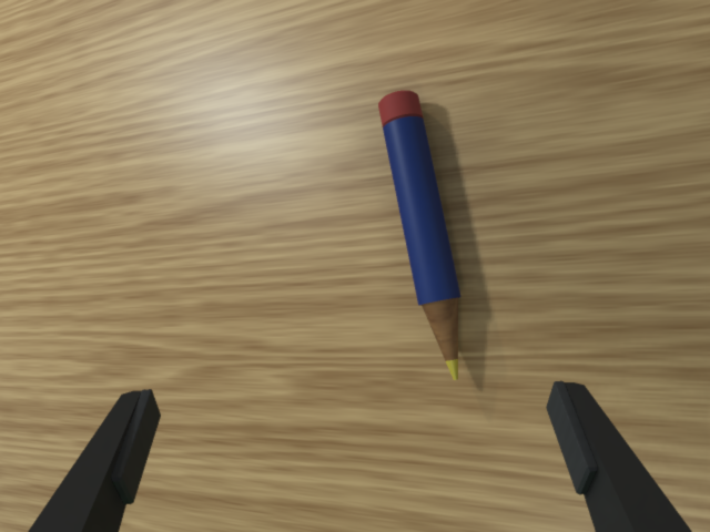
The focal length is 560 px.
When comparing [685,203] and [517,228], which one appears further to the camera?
[517,228]

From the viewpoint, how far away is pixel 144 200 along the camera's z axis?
26.7 cm

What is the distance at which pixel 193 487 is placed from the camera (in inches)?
9.79

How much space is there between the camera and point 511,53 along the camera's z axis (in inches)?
7.79

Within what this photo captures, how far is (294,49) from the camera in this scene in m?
0.23

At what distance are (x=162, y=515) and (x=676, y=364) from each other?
0.22 metres

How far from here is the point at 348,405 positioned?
219 mm

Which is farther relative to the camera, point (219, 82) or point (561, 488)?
point (219, 82)

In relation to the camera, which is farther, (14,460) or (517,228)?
(14,460)

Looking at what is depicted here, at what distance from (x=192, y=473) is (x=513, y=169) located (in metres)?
0.19

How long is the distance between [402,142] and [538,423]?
0.11m

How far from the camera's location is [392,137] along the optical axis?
20.0cm

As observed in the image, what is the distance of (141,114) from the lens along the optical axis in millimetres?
269

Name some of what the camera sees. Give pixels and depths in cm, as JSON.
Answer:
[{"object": "marker", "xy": [423, 218], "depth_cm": 19.4}]

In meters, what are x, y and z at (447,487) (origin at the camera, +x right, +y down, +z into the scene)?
(0.033, 0.080, 0.202)

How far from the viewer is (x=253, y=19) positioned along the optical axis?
24.4cm

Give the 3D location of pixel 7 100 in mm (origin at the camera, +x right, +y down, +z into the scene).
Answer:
(-193, -92, 311)

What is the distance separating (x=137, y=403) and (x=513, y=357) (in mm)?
138
